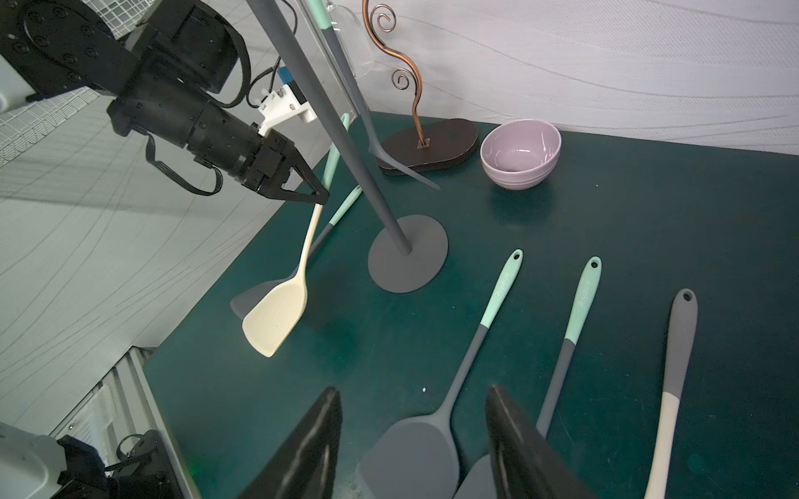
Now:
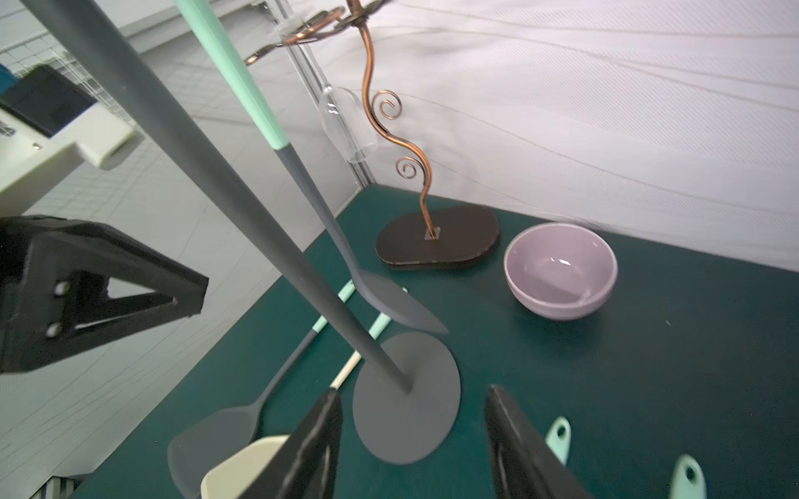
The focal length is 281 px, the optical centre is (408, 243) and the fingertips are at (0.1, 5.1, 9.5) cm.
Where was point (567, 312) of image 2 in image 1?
[526, 176]
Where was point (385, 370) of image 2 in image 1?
[395, 232]
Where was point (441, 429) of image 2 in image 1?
[434, 269]
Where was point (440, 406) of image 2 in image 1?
[432, 257]
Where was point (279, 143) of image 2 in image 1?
[326, 24]
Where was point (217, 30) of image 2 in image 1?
out of view
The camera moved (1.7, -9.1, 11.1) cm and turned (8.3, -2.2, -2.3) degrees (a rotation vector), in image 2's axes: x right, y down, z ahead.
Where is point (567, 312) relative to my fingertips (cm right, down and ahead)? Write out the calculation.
Match in image 1: (526, 176)
Lens distortion: small, but non-square pixels can throw off triangulation
Estimated depth ≈ 30.0 cm
Right of the camera ≈ 17.0 cm
Down from the camera ≈ 6.9 cm
Offset = (right, down, depth) − fingertips = (17.0, 6.9, 30.0) − (0.1, 5.1, 9.5) = (16.9, 1.8, 20.5) cm
Between the fingers? no
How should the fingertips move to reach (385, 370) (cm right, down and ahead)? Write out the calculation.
Match in image 1: (395, 232)
Lens distortion: small, but non-square pixels can throw off triangulation
Estimated depth ≈ 30.5 cm
Right of the camera ≈ -2.5 cm
Down from the camera ≈ 13.0 cm
Offset = (right, down, depth) − fingertips = (-2.5, 13.0, 30.5) − (0.1, 5.1, 9.5) = (-2.6, 7.9, 21.0) cm
Between the fingers? no
